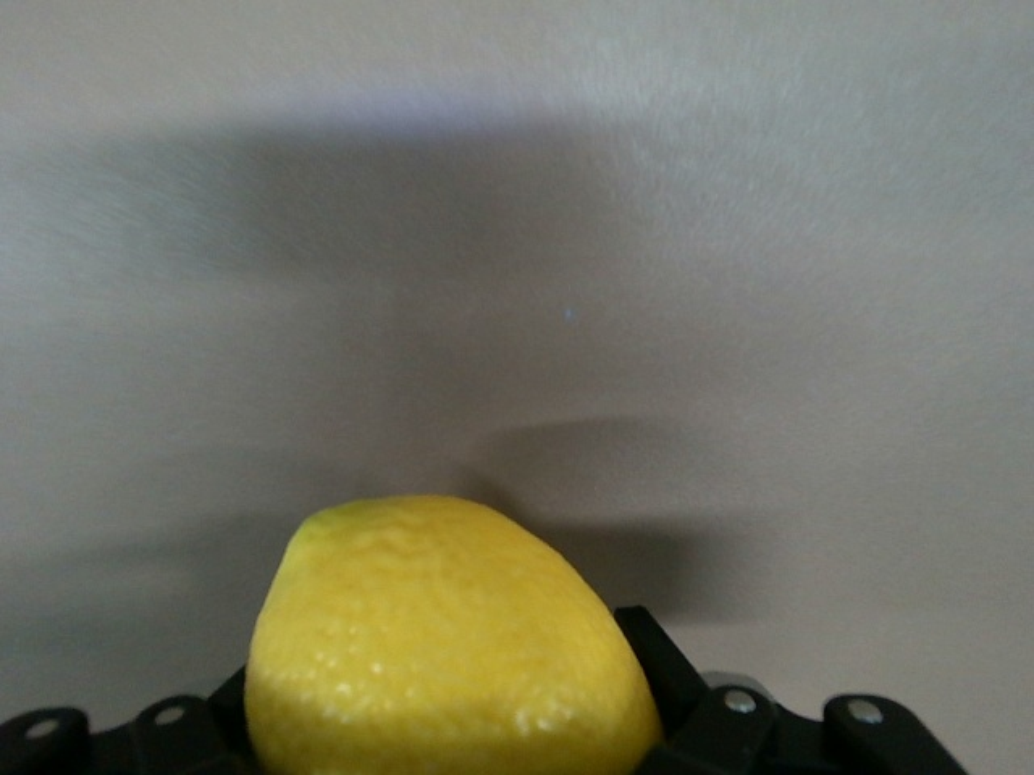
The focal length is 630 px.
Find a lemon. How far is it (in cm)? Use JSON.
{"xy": [428, 641], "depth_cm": 10.2}
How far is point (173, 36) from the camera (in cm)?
13.6
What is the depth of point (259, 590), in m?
0.181
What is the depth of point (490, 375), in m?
0.157
